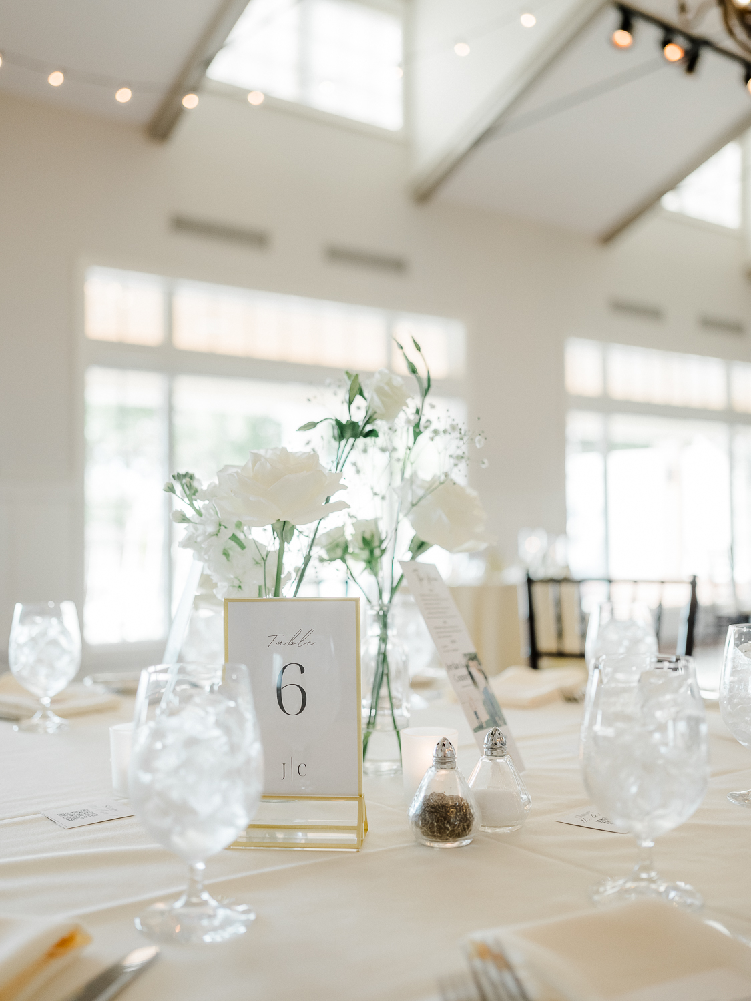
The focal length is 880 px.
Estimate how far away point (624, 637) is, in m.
1.547
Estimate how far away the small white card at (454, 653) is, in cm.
115.9
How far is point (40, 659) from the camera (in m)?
1.438
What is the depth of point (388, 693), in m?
1.216
